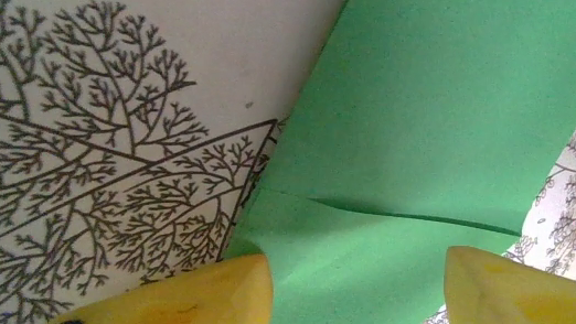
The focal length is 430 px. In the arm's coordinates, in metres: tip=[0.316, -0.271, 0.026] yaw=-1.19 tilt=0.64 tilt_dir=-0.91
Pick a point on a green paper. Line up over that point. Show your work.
Green paper: pixel (359, 277)
Going straight down, the gripper lands at: (336, 254)
Gap right in the picture ≈ 0.008 m
Gap up in the picture ≈ -0.011 m
Picture right, in the arm's axes = (cos(yaw), sin(yaw)) = (cos(-1.19), sin(-1.19)) = (0.372, -0.928)
Picture up, in the arm's axes = (-sin(yaw), cos(yaw)) = (0.928, 0.372)
Move = gap right × picture right + gap up × picture up = 0.008 × (0.372, -0.928) + (-0.011) × (0.928, 0.372) = (-0.007, -0.012) m
New position = tip + move = (0.316, -0.271) + (-0.007, -0.012) = (0.309, -0.283) m
Length of the move = √((-0.007)² + (-0.012)²) = 0.014 m
Lined up already (within 0.02 m)? 0.014 < 0.02, so yes
